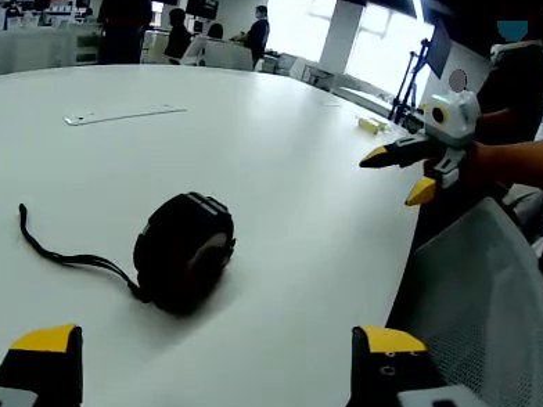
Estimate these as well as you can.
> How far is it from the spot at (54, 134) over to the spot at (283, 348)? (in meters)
roughly 0.476 m
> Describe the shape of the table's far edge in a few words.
A gentle curve
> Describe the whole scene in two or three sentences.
A black tape measure with a strap lies on a large white table, with yellow-and-black gripper tips at the bottom corners of the view. On the right, someone's arm is next to another gripper with yellow tips. Behind the table is a bright office-like room with people, desks and large windows.
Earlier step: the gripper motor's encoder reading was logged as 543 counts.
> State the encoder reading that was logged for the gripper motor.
The logged encoder reading was 543 counts.
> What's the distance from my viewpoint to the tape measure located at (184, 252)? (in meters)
roughly 0.196 m
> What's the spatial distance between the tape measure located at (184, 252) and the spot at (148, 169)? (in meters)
roughly 0.240 m
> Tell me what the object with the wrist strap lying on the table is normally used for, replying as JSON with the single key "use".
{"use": "measuring lengths"}
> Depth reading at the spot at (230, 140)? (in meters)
roughly 0.576 m
